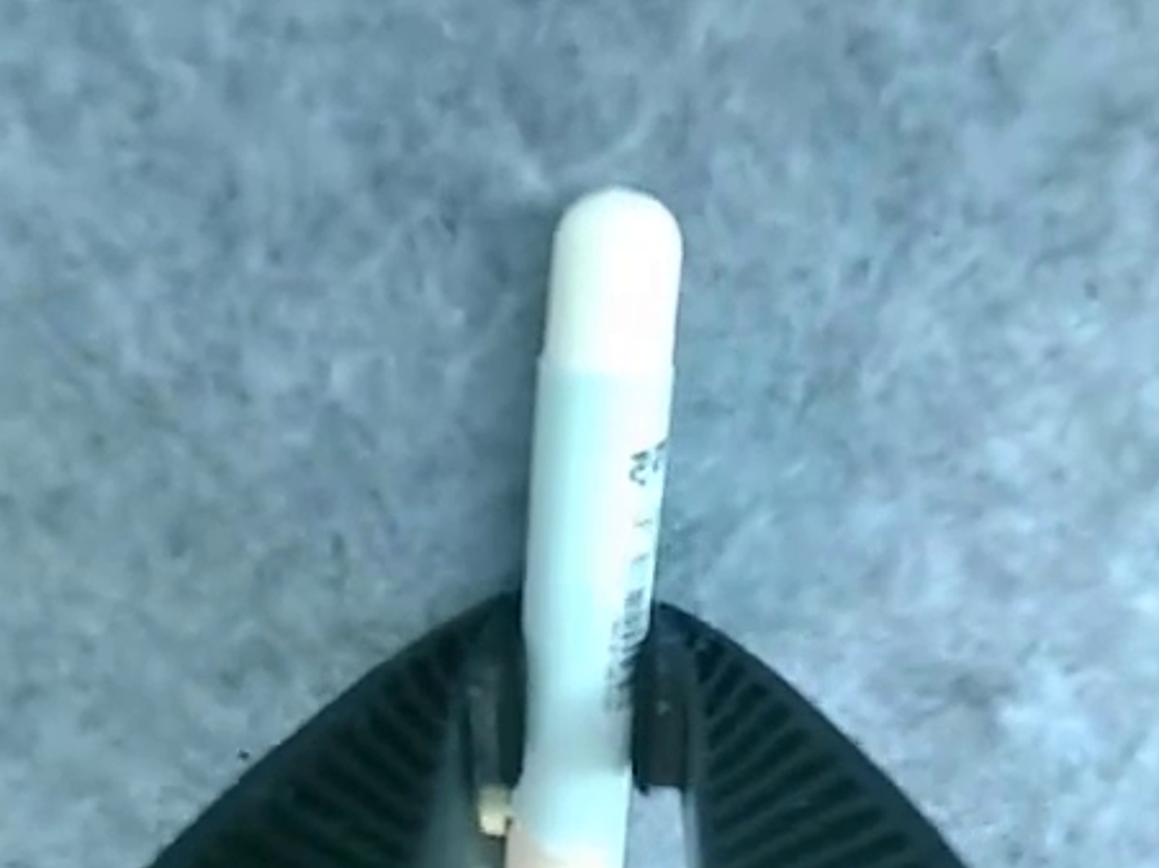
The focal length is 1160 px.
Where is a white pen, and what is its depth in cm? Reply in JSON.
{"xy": [618, 247], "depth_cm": 10.0}
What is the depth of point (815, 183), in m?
0.102
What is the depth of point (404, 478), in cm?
11.2
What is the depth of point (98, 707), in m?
0.121
